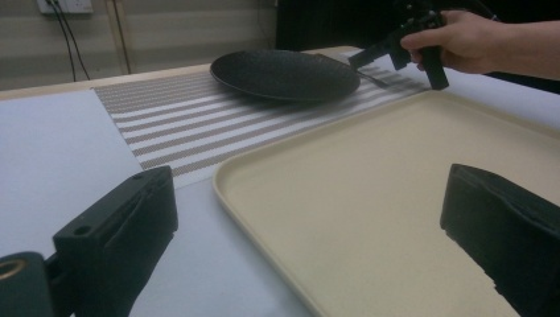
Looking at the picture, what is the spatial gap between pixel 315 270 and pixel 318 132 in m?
0.153

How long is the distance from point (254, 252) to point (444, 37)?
378mm

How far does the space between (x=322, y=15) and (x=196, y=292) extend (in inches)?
62.04

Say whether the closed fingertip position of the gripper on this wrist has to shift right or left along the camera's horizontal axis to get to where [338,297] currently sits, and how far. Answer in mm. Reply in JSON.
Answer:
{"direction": "right", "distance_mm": 22}

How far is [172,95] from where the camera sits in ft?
1.166

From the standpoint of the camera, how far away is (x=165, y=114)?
31.5 centimetres

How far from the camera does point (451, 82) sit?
0.490 m

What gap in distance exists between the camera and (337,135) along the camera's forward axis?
29.9cm

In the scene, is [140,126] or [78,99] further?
[78,99]

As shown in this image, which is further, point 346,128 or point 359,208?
point 346,128

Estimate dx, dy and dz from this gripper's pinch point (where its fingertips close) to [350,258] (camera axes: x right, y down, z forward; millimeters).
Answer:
(33, 55, 63)

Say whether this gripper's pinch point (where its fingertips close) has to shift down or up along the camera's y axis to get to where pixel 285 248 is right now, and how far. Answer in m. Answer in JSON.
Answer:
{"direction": "down", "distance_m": 0.050}

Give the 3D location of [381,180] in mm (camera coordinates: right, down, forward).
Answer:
(87, 19, 243)

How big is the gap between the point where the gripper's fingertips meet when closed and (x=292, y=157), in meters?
0.147

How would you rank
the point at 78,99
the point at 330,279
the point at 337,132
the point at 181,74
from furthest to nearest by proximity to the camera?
the point at 181,74
the point at 78,99
the point at 337,132
the point at 330,279

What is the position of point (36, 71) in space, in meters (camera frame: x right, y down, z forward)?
(-0.953, -0.338, 1.114)

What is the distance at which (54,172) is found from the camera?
22.2cm

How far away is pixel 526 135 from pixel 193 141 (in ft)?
1.251

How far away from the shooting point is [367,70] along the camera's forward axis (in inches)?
19.93

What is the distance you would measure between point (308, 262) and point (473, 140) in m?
0.261

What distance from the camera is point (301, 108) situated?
352mm

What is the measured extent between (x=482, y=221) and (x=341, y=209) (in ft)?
0.455

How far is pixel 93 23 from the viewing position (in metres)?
1.183

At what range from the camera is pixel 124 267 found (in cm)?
6.5

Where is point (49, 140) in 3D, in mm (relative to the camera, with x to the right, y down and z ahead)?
(-208, -16, 257)

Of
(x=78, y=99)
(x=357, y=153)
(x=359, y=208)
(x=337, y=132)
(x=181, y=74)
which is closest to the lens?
(x=359, y=208)
